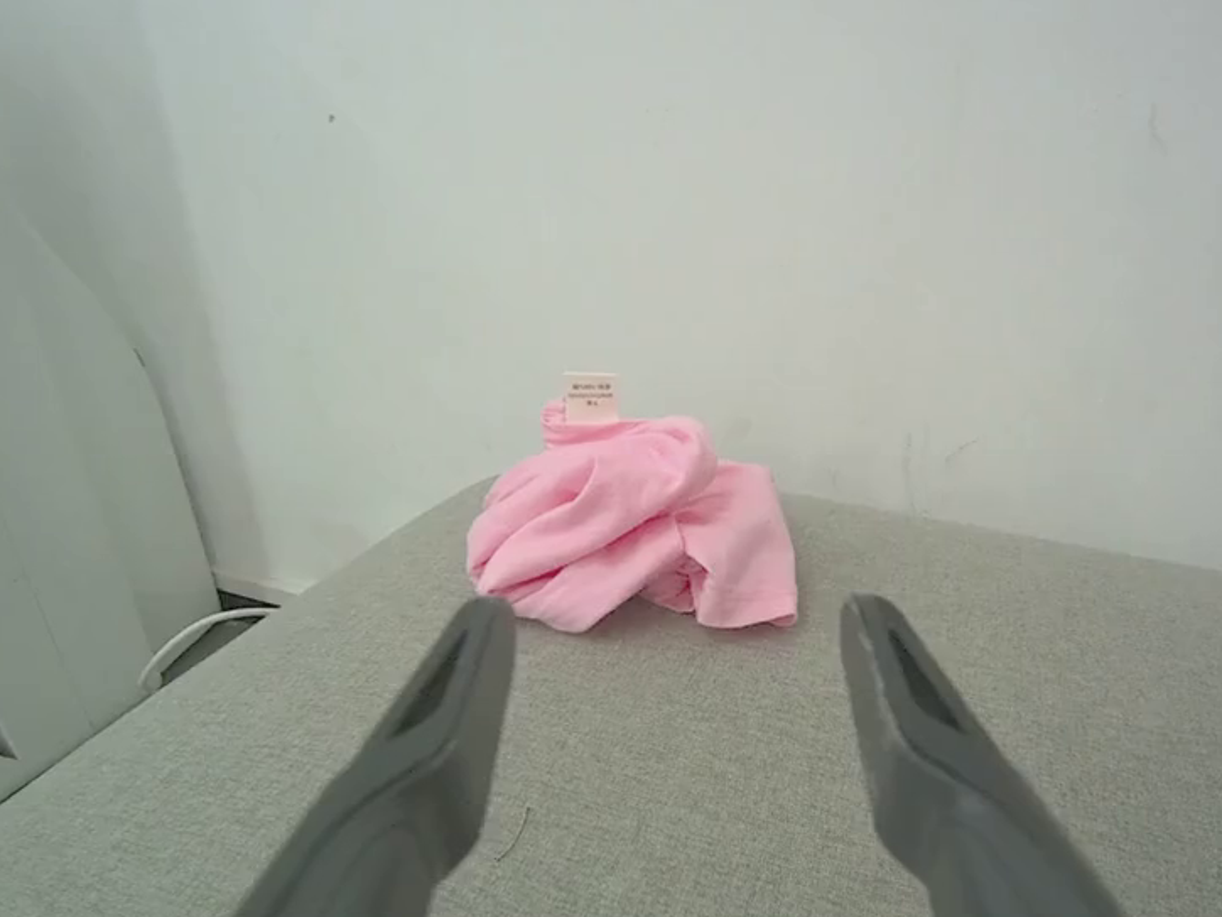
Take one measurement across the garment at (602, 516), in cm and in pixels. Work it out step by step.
Physical size: about 14.4 cm
Endpoints: (480, 516), (782, 516)
Size in the image = 782 - 480 = 302 px
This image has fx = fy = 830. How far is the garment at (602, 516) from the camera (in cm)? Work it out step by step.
Depth = focal length * physical size / size in the image = 830 * 14.4 / 302 = 39.6 cm
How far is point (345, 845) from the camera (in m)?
0.069
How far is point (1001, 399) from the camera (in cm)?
62.5
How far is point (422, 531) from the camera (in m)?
0.511
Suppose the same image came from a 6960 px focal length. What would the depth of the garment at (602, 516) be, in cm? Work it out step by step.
Depth = focal length * physical size / size in the image = 6960 * 14.4 / 302 = 331.9 cm
